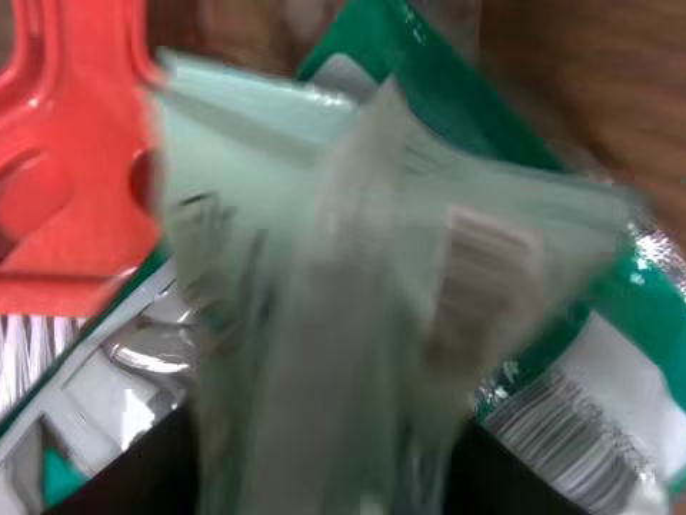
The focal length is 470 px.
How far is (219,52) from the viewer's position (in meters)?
0.137

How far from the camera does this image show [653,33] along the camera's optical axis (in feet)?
0.486

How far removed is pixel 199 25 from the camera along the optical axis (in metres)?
0.136

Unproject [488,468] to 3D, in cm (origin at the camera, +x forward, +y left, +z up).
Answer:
(6.7, -2.1, -3.0)

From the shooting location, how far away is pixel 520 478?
6.4cm

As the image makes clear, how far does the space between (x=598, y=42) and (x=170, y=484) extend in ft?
0.544

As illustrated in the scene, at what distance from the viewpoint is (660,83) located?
149 mm

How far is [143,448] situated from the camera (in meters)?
0.068

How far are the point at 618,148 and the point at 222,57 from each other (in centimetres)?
12.5

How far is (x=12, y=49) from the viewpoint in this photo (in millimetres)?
134

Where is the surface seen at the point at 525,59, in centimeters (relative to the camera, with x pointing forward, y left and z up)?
(14.3, -5.5, 6.0)

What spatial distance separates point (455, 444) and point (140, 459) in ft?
0.162

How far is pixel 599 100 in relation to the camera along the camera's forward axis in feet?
0.481

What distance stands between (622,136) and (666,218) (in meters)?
0.029
